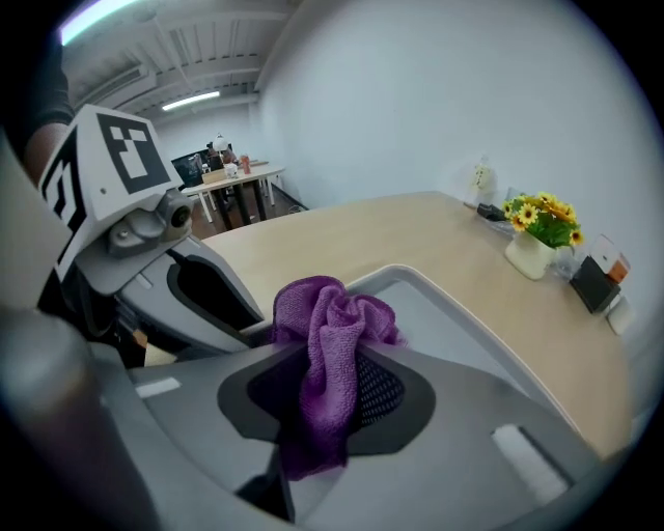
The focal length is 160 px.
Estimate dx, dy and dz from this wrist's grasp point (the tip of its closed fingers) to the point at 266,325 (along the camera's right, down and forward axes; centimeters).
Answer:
(-4.9, 0.1, 1.9)

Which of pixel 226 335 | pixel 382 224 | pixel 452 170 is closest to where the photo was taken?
pixel 226 335

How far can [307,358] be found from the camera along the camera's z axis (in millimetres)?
89

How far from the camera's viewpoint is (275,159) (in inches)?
106.07

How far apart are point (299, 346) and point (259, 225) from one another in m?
0.309

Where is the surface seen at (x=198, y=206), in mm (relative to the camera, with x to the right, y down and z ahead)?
(-3309, -1402, 3116)

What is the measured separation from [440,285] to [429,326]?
0.279ft

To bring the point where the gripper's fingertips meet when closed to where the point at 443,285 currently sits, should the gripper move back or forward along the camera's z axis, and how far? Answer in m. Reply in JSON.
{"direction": "forward", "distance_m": 0.083}

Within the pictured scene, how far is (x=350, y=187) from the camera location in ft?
4.025

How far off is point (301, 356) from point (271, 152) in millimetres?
3791

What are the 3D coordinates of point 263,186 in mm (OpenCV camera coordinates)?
(-1557, -1762, 3227)

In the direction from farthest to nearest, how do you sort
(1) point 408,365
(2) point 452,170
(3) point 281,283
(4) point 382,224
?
(2) point 452,170 → (4) point 382,224 → (3) point 281,283 → (1) point 408,365

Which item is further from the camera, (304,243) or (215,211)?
(215,211)

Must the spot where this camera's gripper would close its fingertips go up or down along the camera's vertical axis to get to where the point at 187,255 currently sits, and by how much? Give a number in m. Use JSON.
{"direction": "up", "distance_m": 0.059}

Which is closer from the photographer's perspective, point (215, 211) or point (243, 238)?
point (243, 238)

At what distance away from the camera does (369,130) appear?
32.30 inches

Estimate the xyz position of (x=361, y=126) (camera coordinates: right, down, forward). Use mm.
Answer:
(209, -934, 858)

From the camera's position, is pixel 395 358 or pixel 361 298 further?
pixel 361 298

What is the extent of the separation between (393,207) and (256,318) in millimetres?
426

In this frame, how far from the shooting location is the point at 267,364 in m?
0.064

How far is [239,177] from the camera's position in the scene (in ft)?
3.469

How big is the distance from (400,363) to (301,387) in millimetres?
66

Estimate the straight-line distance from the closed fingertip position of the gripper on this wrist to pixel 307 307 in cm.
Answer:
2.3

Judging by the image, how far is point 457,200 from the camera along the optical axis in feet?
1.768

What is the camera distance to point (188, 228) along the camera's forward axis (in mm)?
111

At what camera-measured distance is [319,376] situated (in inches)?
3.29

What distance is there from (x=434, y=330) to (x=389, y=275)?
0.074 m
